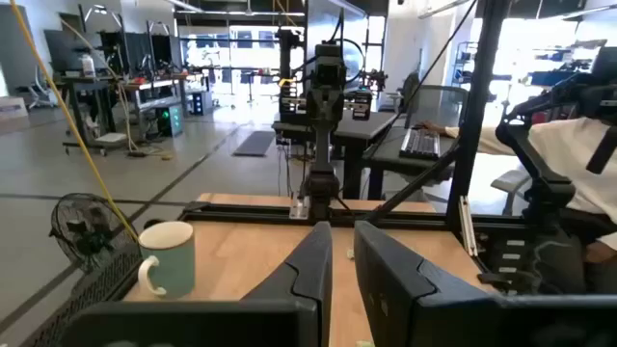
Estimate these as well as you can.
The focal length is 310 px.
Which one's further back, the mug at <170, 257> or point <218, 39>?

It would be point <218, 39>.

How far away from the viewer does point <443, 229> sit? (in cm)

It's 83.4 cm away.

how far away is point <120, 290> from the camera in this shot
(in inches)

Maybe 22.4 in.

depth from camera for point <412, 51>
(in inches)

It's 162.9 in away.

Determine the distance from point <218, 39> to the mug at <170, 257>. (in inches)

Just about 191.3 in.

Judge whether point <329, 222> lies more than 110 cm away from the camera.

No.

